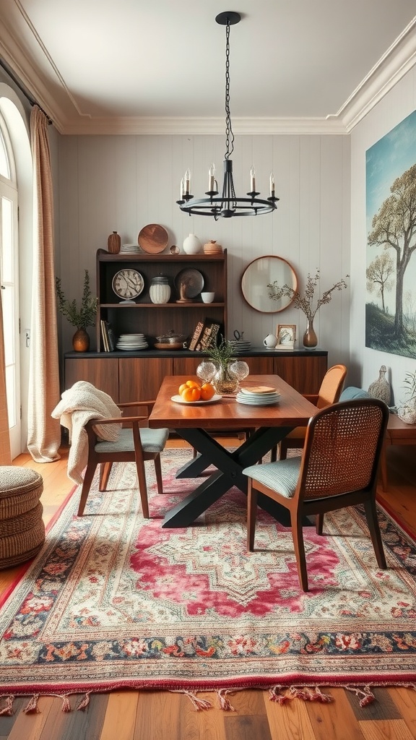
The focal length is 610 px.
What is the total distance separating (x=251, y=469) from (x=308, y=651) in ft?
3.24

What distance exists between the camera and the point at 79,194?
5906mm

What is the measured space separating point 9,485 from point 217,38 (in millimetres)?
3138

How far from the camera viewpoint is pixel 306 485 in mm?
2600

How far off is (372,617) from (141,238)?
14.3ft

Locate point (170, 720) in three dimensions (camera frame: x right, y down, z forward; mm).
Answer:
(-113, 1047, 1827)

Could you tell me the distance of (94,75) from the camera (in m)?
4.70

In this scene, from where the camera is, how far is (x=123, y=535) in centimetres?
328

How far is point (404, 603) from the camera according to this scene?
2.48 metres

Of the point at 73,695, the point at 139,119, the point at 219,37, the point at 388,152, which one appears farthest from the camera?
the point at 139,119

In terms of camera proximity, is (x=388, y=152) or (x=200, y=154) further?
(x=200, y=154)

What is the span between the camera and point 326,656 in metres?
2.11

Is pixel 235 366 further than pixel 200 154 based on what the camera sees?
No

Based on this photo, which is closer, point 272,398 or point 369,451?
point 369,451

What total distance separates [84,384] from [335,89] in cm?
323

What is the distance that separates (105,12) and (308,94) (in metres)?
2.05

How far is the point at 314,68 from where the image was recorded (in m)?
4.58

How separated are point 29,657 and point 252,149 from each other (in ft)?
16.4

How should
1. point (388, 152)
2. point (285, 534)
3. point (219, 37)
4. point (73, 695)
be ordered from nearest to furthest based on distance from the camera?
point (73, 695)
point (285, 534)
point (219, 37)
point (388, 152)

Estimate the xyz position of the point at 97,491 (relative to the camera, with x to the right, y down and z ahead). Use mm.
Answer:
(-737, 809, 4094)

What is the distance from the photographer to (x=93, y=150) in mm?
5875

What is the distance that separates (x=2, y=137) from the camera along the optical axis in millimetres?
4750

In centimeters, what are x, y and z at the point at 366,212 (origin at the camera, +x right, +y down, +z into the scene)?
(140, -139, 542)
